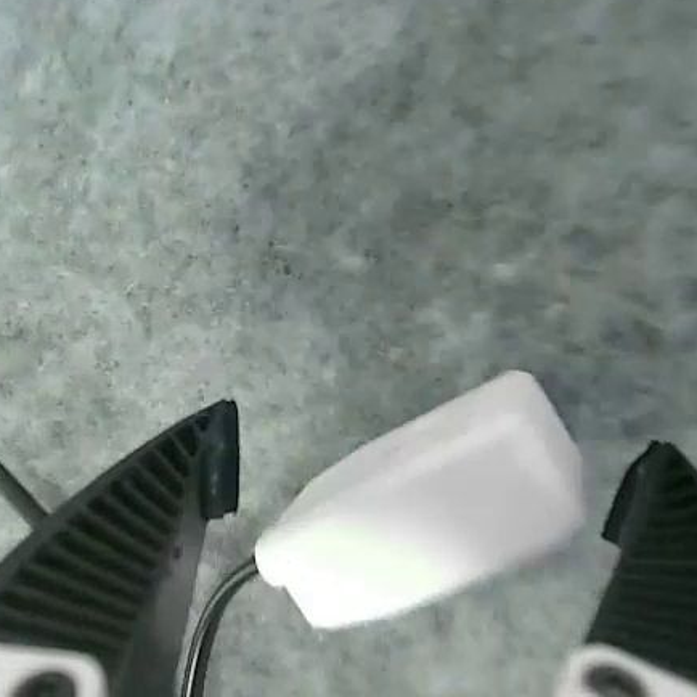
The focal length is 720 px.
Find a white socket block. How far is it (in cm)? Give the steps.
Location: (432, 509)
Endpoints: (328, 470), (401, 614)
Apparent size = sqrt((401 - 328)**2 + (614 - 470)**2) = 161 px
True size ~ 2.6 cm
Depth = focal length * true size / apparent size = 720 * 2.6 / 161 = 11.6 cm
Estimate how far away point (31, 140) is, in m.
0.163
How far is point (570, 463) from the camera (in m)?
0.108
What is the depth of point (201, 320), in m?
0.151
